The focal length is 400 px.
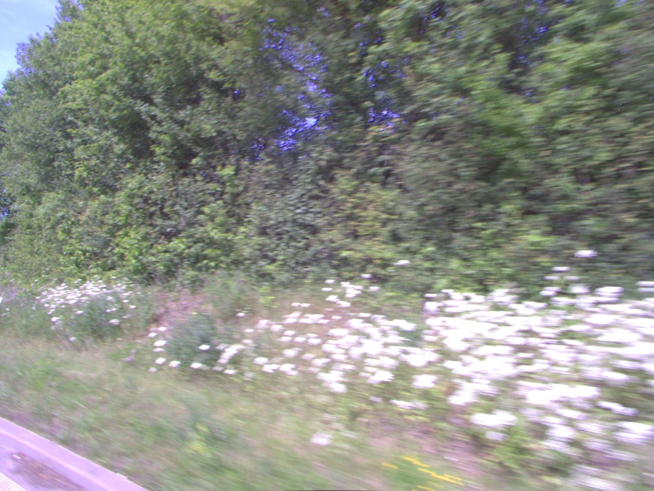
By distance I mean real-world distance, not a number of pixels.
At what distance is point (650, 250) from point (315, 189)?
4913 millimetres

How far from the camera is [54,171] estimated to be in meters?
15.6

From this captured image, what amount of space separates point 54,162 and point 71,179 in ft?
9.28

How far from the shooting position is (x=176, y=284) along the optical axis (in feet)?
30.4

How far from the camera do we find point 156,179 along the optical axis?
33.8 ft

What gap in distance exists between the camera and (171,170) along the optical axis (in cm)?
1070

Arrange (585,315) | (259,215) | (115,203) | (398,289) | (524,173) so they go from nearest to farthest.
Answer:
(585,315) → (524,173) → (398,289) → (259,215) → (115,203)

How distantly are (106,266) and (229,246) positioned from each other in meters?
5.07

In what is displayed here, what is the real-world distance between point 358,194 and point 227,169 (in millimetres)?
4298

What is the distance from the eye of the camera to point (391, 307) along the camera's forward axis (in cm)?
554

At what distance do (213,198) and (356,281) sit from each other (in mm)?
4167

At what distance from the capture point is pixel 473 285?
5133 millimetres

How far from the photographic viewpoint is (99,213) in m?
11.4

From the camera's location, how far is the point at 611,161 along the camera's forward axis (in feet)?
14.6

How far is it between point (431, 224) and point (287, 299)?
2.58 meters

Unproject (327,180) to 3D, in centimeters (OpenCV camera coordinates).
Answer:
(1, -114, 735)

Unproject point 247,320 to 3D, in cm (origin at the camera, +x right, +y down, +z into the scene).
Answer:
(-132, 119, 662)

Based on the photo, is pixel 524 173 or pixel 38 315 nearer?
pixel 524 173

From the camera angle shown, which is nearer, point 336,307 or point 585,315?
point 585,315

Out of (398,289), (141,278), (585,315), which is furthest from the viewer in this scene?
(141,278)

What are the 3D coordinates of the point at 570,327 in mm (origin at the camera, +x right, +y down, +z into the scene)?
(2494, 809, 4075)

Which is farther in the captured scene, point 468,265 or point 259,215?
point 259,215

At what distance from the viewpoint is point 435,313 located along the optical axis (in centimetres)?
451
